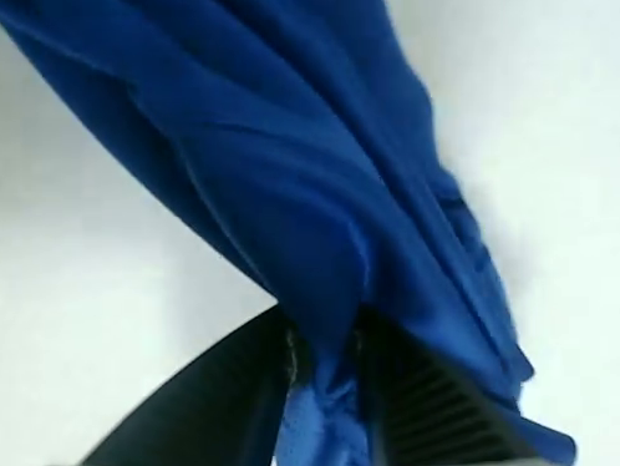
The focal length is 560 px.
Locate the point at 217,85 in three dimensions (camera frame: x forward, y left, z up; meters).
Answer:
(0.120, 0.020, 0.031)

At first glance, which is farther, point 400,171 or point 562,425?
point 562,425

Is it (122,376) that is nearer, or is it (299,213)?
(299,213)

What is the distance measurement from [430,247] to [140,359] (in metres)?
0.085

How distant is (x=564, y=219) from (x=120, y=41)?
0.413 ft

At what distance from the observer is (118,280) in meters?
0.151

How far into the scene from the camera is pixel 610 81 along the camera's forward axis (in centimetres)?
14.9

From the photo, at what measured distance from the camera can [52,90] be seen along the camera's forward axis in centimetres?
13.0

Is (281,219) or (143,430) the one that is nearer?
(143,430)

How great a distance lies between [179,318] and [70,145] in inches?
2.08

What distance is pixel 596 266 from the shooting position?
168 mm

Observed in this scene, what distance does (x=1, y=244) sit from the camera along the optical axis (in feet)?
0.472

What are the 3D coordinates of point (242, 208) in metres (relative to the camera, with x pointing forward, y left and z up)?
(0.126, 0.015, 0.005)

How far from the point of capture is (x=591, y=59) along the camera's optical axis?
0.147 m

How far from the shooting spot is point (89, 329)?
0.154m

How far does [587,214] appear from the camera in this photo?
0.531 ft

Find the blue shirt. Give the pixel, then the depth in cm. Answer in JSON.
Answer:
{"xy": [318, 162], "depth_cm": 12.6}

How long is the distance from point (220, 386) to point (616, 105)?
0.128 metres
